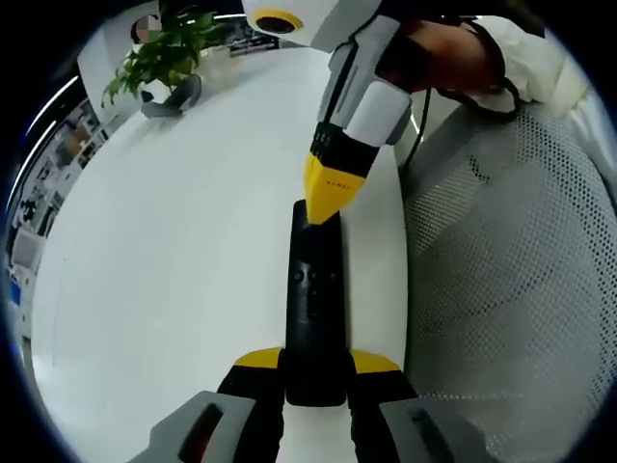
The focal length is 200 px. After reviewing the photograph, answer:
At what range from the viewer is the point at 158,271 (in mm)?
150

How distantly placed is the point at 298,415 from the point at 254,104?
43.5cm

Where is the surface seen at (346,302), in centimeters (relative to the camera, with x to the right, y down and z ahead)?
(1.9, 3.8, 13.8)

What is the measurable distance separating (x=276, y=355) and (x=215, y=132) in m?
0.320

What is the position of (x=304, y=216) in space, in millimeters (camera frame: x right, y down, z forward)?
(-10, -22, 141)

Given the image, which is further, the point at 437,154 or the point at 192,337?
the point at 437,154

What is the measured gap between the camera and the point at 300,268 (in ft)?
0.418

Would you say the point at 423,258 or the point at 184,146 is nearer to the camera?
the point at 423,258

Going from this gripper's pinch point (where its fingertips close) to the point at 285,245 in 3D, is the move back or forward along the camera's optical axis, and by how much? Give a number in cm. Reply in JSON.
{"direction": "forward", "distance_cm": 3.7}

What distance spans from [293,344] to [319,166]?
10.2cm

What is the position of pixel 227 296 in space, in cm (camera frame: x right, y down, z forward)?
(-7.0, 3.8, 14.2)

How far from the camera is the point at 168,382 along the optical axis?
10.5 centimetres

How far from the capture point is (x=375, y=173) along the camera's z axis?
0.196m

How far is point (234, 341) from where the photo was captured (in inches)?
4.98

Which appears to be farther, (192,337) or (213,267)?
(213,267)

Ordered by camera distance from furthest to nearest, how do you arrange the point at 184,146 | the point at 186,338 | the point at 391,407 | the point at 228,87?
the point at 228,87, the point at 184,146, the point at 186,338, the point at 391,407

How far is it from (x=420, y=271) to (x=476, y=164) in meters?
0.102

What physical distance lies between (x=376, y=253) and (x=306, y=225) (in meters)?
0.060

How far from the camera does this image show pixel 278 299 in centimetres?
14.1

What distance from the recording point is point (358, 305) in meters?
0.137

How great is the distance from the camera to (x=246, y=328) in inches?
5.18

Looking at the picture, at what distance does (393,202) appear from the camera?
0.176 metres

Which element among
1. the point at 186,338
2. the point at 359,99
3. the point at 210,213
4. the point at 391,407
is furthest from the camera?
the point at 210,213

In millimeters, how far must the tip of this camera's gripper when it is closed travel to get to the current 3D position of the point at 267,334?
35

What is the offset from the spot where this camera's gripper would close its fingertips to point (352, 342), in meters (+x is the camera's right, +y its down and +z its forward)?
(0.025, 0.014, 0.001)

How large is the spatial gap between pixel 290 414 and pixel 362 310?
0.091 meters

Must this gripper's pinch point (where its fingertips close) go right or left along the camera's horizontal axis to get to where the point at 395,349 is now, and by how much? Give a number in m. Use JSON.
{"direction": "right", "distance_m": 0.056}
